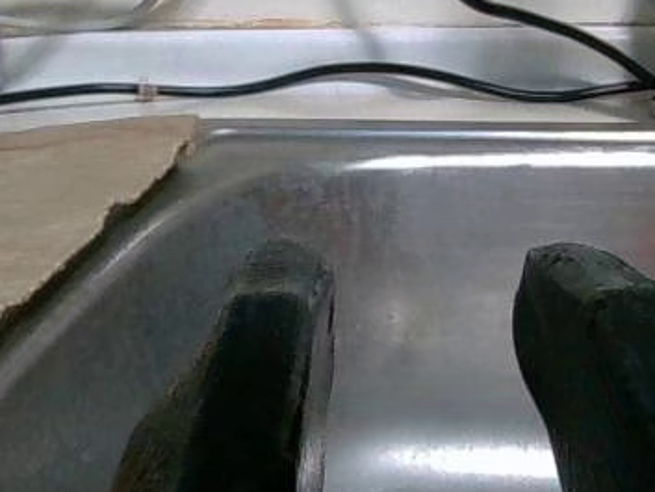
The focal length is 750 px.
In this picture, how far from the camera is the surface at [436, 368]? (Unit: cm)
37.1 cm
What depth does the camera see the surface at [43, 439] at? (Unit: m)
0.213 m
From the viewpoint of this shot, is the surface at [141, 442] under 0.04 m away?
No
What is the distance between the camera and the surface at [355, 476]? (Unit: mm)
364 mm
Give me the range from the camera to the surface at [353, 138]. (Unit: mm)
355 mm
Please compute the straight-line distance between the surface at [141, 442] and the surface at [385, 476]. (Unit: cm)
31.6 cm
